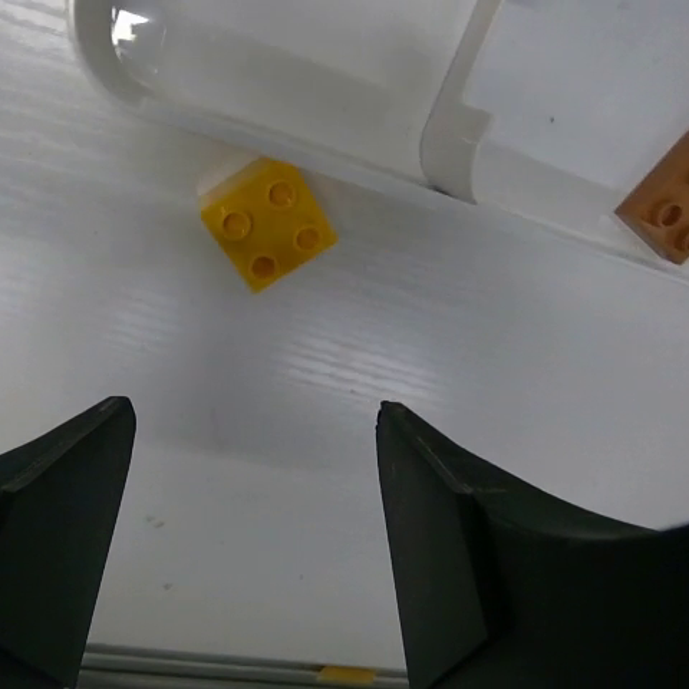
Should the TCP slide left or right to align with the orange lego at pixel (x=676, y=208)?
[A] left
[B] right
B
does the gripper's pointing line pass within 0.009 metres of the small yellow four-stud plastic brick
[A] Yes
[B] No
B
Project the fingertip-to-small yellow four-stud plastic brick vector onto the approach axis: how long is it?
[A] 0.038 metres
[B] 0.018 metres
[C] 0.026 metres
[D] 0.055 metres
D
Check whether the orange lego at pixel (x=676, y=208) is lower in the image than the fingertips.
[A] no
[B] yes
A
